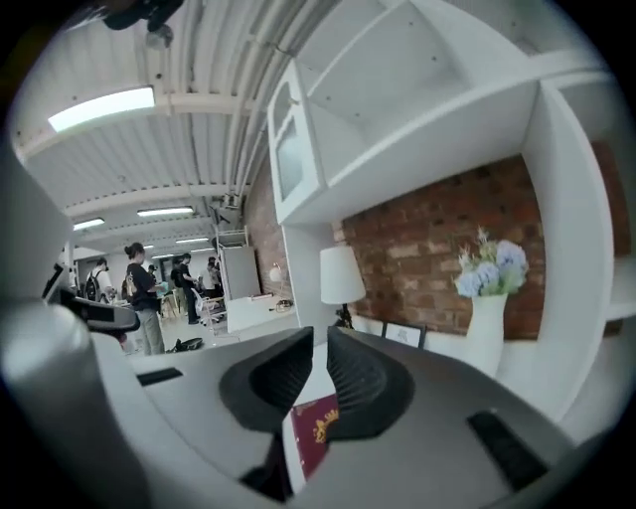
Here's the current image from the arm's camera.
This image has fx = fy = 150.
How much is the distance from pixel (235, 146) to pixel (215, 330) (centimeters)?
Just about 334.5 cm.

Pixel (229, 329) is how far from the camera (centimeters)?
The camera is 85.8 cm from pixel (229, 329).

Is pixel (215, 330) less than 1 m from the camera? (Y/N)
N.

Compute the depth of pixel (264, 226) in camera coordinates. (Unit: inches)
Pixel (264, 226) sits about 76.6 in away.

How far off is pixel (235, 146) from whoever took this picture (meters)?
Close to 1.417 m.

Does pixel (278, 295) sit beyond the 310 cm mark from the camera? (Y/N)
N.

